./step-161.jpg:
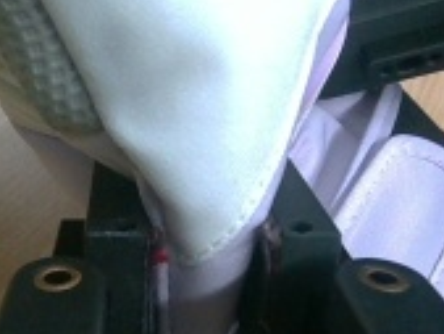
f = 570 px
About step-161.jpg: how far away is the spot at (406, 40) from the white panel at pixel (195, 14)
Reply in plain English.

approx 0.077 metres

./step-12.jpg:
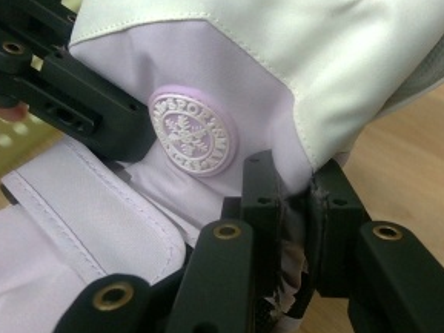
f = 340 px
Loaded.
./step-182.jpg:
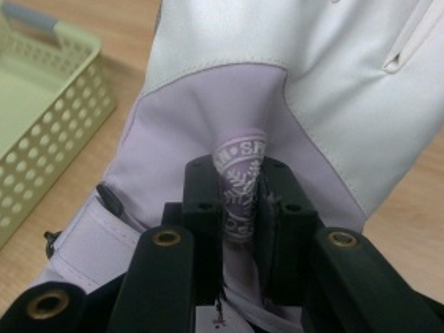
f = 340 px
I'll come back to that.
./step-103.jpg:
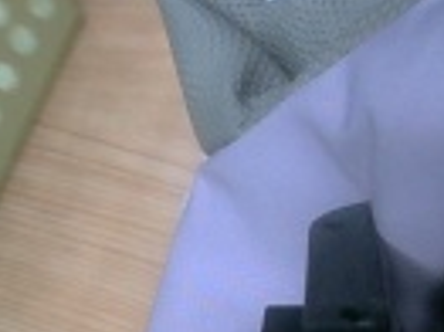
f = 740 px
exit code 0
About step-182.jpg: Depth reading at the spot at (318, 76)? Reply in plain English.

About 0.100 metres.

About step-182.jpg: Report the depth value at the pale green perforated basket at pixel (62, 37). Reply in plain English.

Estimated at 0.325 metres.

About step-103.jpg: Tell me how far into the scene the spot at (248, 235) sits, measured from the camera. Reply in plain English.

About 0.107 metres from the camera.

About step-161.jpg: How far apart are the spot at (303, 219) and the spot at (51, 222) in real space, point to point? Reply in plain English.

Estimated: 0.156 metres.

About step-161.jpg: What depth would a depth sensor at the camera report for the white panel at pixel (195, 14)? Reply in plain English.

The white panel at pixel (195, 14) sits about 0.072 metres away.

